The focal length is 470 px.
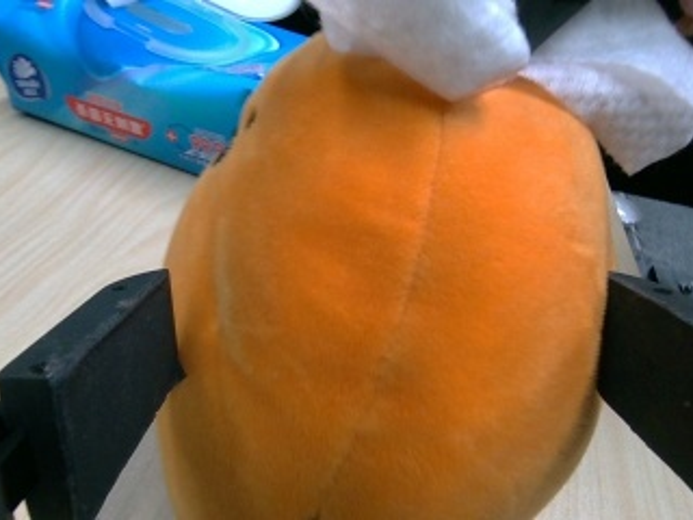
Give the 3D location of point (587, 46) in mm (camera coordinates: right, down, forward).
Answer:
(48, -43, 95)

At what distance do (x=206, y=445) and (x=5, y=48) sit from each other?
0.305 m

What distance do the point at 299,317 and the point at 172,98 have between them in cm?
21.4

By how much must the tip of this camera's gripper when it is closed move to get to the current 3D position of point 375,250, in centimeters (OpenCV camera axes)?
(-0.3, -0.9, -3.4)

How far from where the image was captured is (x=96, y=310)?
0.242 feet

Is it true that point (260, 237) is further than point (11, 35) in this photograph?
No

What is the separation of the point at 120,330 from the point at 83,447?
0.056ft

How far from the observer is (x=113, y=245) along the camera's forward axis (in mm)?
225

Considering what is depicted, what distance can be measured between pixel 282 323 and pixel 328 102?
4.4 centimetres

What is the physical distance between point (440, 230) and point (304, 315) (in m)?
0.026

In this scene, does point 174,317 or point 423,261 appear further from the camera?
point 174,317

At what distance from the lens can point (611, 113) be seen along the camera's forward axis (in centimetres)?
9.6

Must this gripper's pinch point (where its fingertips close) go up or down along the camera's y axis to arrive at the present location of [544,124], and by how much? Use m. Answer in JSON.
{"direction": "up", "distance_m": 0.033}

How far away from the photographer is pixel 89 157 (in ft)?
0.918

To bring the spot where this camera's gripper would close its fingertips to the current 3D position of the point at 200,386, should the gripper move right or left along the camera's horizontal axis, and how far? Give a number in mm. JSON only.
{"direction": "left", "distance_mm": 34}

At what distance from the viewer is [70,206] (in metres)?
0.243

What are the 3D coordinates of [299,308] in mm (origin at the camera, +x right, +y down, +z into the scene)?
(-7, 7, 72)

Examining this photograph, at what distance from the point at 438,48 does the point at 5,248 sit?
0.225 metres

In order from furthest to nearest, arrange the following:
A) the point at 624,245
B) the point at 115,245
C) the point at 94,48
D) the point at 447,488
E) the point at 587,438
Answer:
1. the point at 624,245
2. the point at 94,48
3. the point at 115,245
4. the point at 587,438
5. the point at 447,488

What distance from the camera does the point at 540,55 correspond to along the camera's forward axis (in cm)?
9.4

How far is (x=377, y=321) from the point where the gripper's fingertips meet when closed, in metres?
0.045

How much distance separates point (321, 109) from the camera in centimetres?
9.0

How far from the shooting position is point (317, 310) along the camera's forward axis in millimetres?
71

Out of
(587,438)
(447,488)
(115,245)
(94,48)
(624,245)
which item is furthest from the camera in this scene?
(624,245)

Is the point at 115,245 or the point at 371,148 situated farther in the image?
the point at 115,245

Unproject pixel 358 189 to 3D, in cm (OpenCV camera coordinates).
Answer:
(0.2, -1.2, 8.3)

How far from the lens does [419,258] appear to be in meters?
0.071
